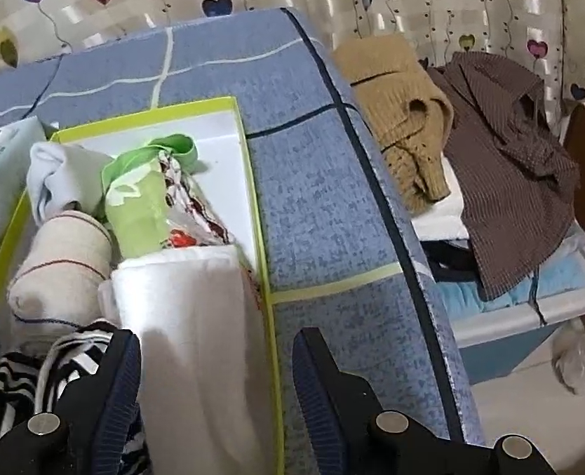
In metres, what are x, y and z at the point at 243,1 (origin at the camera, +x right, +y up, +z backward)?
(-0.065, 0.373, -0.609)

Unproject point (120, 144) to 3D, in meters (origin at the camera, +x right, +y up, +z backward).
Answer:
(-0.136, 0.076, -0.321)

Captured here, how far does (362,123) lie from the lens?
318mm

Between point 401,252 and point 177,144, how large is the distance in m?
0.150

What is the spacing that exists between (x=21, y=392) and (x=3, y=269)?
3.85 inches

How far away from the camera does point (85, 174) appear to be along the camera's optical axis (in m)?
0.221

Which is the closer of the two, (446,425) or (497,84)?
(446,425)

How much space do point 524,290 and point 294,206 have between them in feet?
1.617

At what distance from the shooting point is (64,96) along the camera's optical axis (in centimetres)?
43.4

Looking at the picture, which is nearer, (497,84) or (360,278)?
(360,278)

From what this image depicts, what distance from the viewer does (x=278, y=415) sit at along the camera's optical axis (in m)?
0.151

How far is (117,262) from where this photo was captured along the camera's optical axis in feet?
0.736

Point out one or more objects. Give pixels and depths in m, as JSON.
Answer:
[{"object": "black-and-white striped sock", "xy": [26, 384], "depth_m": 0.156}, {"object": "white towel roll", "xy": [201, 349], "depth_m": 0.143}, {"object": "green-rimmed white box", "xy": [222, 161], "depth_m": 0.311}]

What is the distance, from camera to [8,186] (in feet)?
0.784

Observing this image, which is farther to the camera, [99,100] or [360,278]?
[99,100]

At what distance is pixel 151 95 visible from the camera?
0.399 m

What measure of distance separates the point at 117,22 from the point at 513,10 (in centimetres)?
70.7

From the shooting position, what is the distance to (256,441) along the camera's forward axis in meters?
0.141
